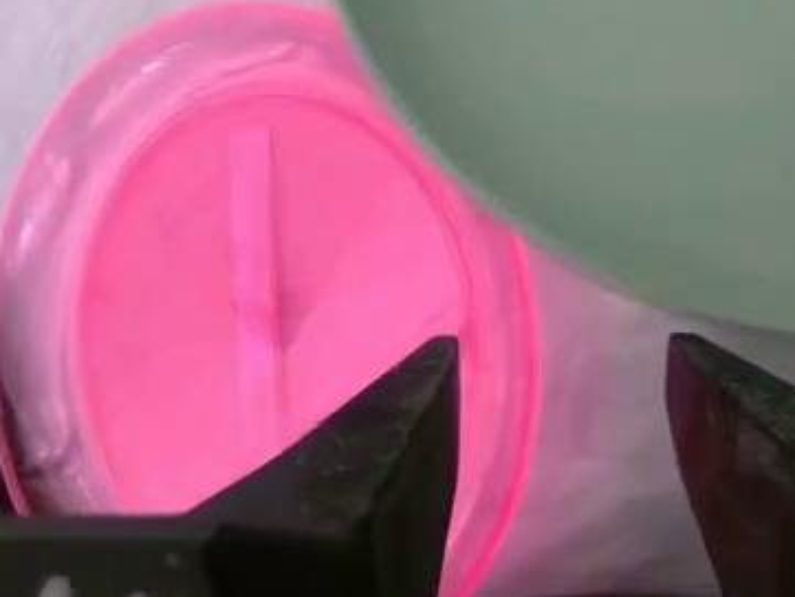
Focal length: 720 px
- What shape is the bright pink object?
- It is round, appearing as an oval from this angle.
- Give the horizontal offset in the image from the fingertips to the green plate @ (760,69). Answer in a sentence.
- The sideways correction needed to align the end effector with the green plate @ (760,69) is 0.038 m right.
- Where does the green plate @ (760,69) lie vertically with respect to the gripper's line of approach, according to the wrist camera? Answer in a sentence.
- In the end effector frame, the vertical misalignment between the approach axis and the green plate @ (760,69) is 0.042 m up.
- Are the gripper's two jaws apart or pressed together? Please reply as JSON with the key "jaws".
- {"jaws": "apart"}
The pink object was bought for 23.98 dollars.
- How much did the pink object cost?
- 23.98 dollars
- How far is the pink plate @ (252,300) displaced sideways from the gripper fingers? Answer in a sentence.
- With respect to the gripper tips, the lateral displacement of the pink plate @ (252,300) is 0.070 m left.
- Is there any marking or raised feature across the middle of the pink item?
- Yes, a straight, paler pink bar runs along its middle.
